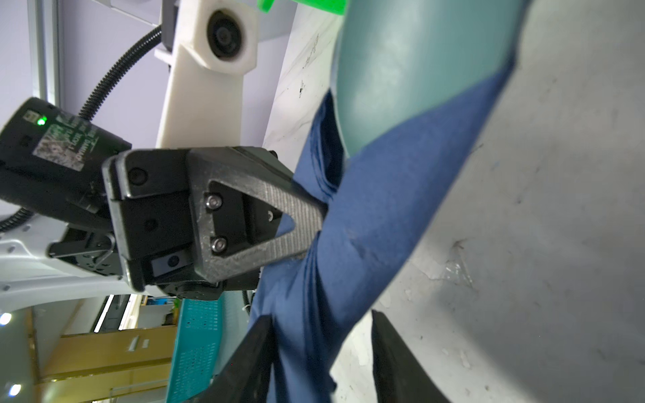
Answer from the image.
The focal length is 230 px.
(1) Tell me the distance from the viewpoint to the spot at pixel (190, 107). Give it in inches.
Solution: 4.9 in
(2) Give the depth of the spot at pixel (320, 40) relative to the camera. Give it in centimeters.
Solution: 33.7 cm
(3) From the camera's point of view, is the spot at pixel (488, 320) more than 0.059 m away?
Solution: Yes
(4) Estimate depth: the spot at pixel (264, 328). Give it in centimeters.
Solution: 8.2 cm
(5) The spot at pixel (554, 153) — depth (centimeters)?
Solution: 9.3 cm
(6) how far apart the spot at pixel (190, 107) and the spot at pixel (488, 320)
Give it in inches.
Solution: 7.1 in
